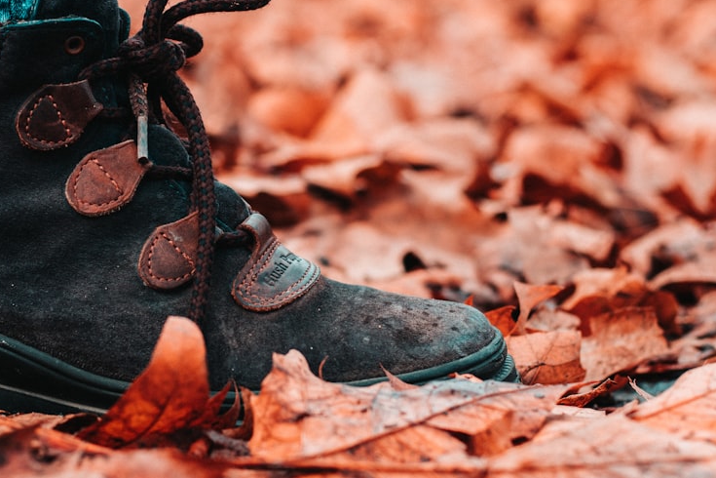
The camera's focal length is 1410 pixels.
Which has more distance from the camera: the black shoelace located at x=169, y=90 or the brown leaf located at x=386, y=416? The black shoelace is the farther one.
